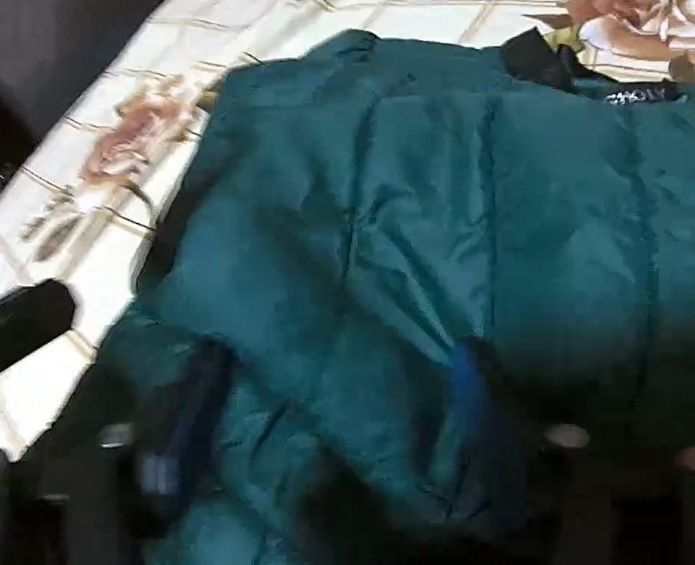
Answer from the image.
Q: Can you measure the jacket seen at x=584, y=223 to the point at x=474, y=97?
(1) 403 millimetres
(2) 76 millimetres
(3) 231 millimetres
(4) 132 millimetres
A: (2)
Q: Which one's nearer, the point at x=84, y=308 or the jacket seen at x=584, y=223?
(1) the jacket seen at x=584, y=223
(2) the point at x=84, y=308
A: (1)
Q: Could you check if the point at x=474, y=97 is closer to the camera than 95 millimetres?
(1) No
(2) Yes
A: (1)
Q: Which lies at a shorter distance from the camera: the point at x=115, y=476 or the point at x=357, y=104?
(1) the point at x=357, y=104
(2) the point at x=115, y=476
A: (2)
Q: Distance between the point at x=66, y=31 and the point at x=357, y=104 please
(1) 638 millimetres
(2) 1223 millimetres
A: (2)
Q: the camera and the point at x=145, y=256 less than 200 millimetres apart?
(1) No
(2) Yes
A: (1)
Q: Is it the point at x=77, y=211 or the point at x=66, y=31 that's closer to the camera?
(1) the point at x=66, y=31
(2) the point at x=77, y=211
A: (2)
Q: How far is it from the point at x=115, y=476 over to the point at x=145, y=256?
(1) 110 millimetres
(2) 189 millimetres
A: (2)
